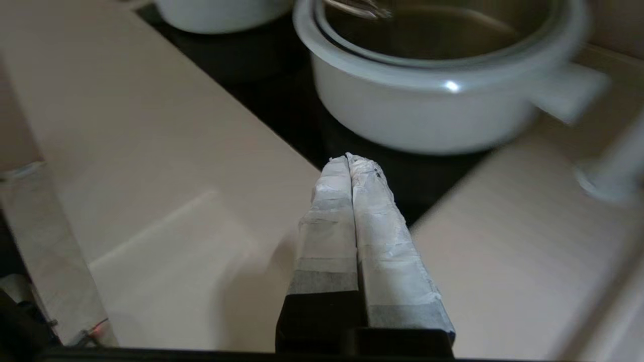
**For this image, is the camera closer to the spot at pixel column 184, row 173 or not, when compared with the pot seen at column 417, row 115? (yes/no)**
no

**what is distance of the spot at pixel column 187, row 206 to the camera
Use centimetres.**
About 39 cm from the camera.

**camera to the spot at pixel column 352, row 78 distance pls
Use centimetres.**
The spot at pixel column 352, row 78 sits about 35 cm away.

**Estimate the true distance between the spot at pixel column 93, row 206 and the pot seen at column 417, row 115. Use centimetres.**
Looks like 40 cm.

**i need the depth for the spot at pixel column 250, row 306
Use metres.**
Depth: 0.31 m.

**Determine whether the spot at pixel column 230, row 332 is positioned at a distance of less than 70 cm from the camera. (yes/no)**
yes

